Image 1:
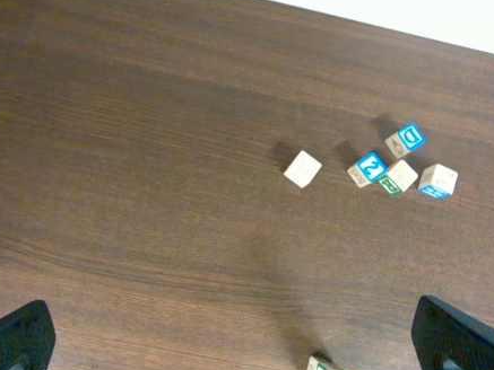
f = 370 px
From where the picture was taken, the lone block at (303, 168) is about 45cm away.
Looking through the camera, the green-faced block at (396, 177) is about 46cm away.
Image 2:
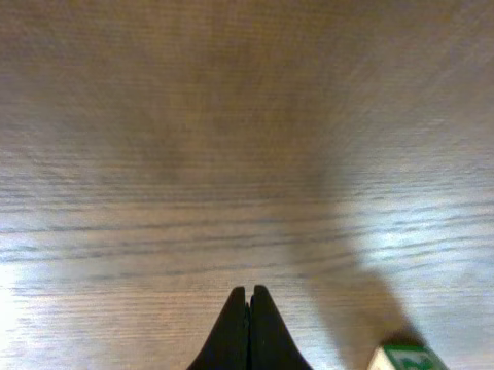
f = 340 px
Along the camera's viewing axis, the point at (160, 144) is 12cm out.
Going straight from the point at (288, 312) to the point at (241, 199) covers 6cm.
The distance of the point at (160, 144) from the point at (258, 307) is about 6cm.
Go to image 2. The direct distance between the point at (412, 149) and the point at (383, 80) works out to 3cm.
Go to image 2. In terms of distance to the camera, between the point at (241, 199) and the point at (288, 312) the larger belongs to the point at (288, 312).
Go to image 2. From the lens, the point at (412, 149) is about 13cm away.
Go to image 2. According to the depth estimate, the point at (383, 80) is 12cm from the camera.
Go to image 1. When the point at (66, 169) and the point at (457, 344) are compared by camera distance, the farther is the point at (66, 169).
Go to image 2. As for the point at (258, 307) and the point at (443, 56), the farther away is the point at (443, 56).
